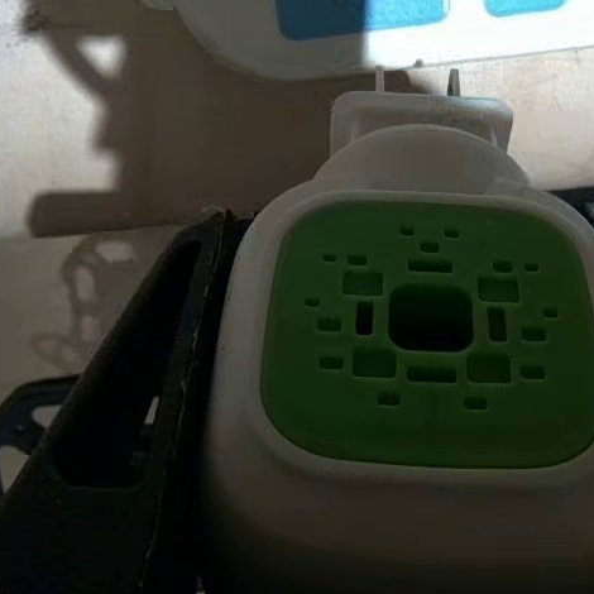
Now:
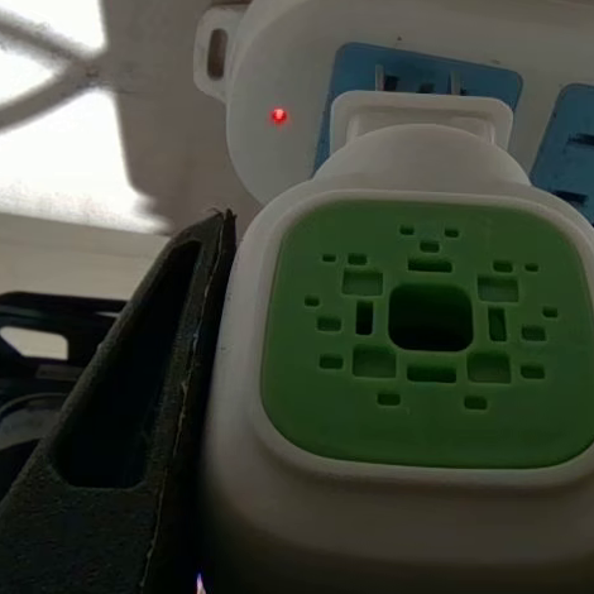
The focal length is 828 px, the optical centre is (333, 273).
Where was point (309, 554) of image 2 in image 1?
on the gripper
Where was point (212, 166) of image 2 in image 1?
[171, 86]
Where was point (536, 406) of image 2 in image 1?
on the gripper
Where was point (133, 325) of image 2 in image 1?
on the gripper
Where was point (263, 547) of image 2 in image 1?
on the gripper
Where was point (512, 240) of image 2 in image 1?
on the gripper
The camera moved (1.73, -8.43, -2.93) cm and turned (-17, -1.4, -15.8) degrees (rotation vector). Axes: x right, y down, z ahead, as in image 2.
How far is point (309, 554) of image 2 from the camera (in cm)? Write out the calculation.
Match in image 1: it moves with the camera, so can't triangulate
Depth by eye ~ 7.3 cm
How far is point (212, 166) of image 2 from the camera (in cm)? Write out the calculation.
Match in image 1: (171, 86)
Lens distortion: small
Corrected for the turn = (171, 86) rotated by (17, 1.4, 15.8) degrees = (273, -237)
Parallax in y = -237 - 166 = -403 px
Pixels from centre = -237 - 273 = -510 px
Depth = (focal length * move down - pixels from centre * move ahead) / parallax = (828 * (-8.43) - (-510) * (-2.93)) / (-403) = (-6980.04 - 1494.3) / (-403) = -8474.34 / (-403) = 21.0 cm
